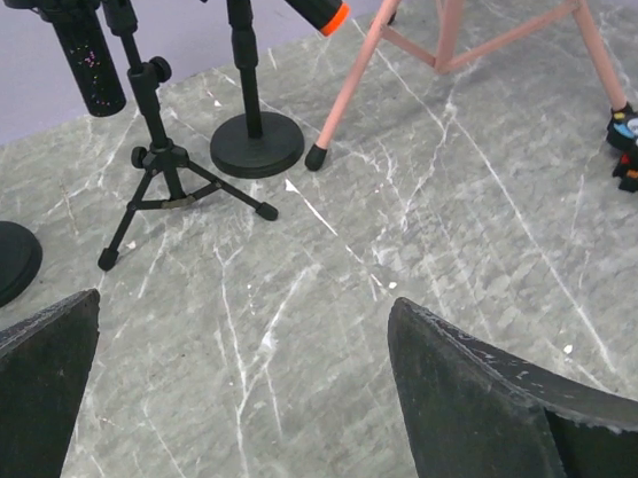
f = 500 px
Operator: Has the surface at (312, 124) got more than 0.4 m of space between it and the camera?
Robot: yes
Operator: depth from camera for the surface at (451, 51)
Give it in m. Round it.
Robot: Depth: 0.60 m.
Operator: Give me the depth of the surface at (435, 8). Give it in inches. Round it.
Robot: It's 32 in away.
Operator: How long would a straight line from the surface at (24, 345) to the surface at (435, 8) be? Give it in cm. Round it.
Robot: They're about 84 cm apart.
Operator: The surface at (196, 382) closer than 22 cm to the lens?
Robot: no
